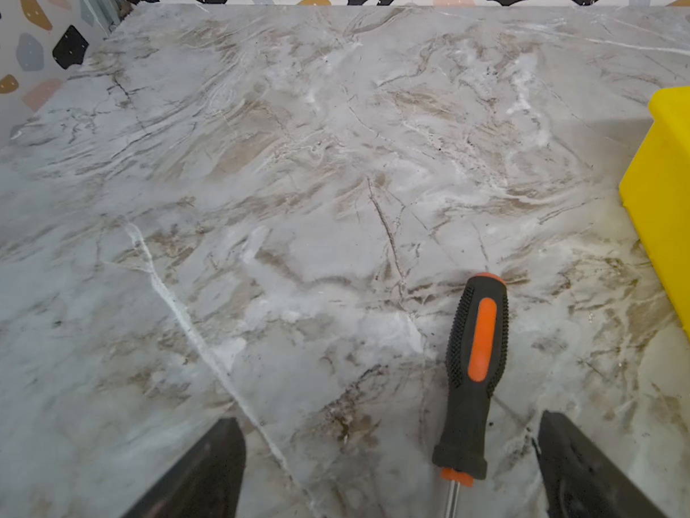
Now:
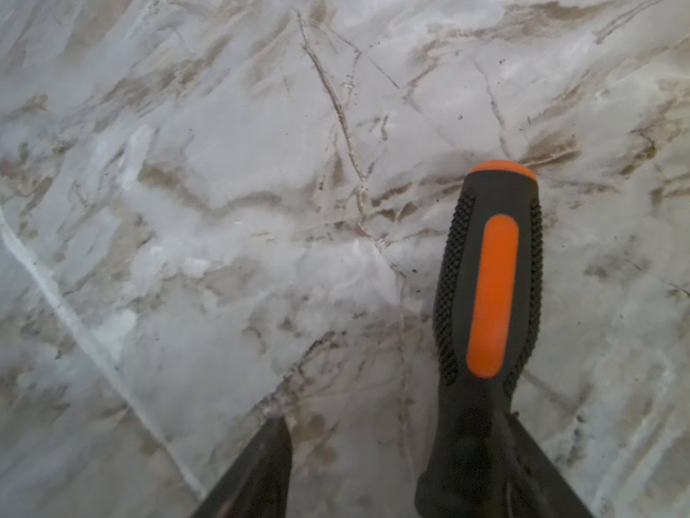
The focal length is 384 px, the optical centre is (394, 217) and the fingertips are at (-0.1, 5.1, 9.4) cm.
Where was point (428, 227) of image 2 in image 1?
[441, 310]
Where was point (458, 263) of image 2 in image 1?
[465, 321]
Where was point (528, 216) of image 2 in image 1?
[501, 302]
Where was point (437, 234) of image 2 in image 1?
[447, 314]
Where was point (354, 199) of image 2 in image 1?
[397, 288]
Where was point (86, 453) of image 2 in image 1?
[199, 430]
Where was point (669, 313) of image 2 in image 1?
[578, 373]
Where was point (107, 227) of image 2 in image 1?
[230, 284]
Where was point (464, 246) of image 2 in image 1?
[468, 312]
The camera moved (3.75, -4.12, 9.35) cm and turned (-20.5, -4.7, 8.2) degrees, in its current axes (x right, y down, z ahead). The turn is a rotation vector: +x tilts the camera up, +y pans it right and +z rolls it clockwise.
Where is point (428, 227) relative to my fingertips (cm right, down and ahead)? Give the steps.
In image 1: (441, 310)
Lens distortion: small, but non-square pixels can throw off triangulation
Depth ≈ 14.1 cm
Right of the camera = (x - centre x) × depth / focal length = (428 - 394) × 14.1 / 384 = 1.2 cm
Down from the camera = (y - centre y) × depth / focal length = (227 - 217) × 14.1 / 384 = 0.4 cm
From the fingertips = (right, down, depth) - fingertips = (1.2, 0.4, 14.1) - (-0.1, 5.1, 9.4) = (1.3, -4.7, 4.7) cm
Between the fingers? no
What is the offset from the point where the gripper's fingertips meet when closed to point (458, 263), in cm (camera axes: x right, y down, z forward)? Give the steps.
In image 1: (465, 321)
Lens distortion: small, but non-square pixels can throw off triangulation
Depth ≈ 10.8 cm
Right of the camera = (x - centre x) × depth / focal length = (458 - 394) × 10.8 / 384 = 1.8 cm
Down from the camera = (y - centre y) × depth / focal length = (263 - 217) × 10.8 / 384 = 1.3 cm
From the fingertips = (right, down, depth) - fingertips = (1.8, 1.3, 10.8) - (-0.1, 5.1, 9.4) = (1.9, -3.8, 1.4) cm
Between the fingers? no
